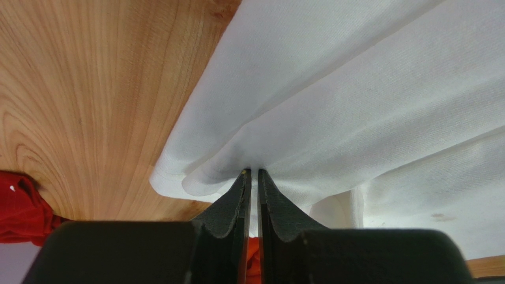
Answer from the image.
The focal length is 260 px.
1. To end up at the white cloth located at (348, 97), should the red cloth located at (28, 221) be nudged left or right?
Right.
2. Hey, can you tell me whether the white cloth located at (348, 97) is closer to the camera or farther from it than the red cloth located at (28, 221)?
Closer.
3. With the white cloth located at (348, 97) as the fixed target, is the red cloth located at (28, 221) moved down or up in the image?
Up.
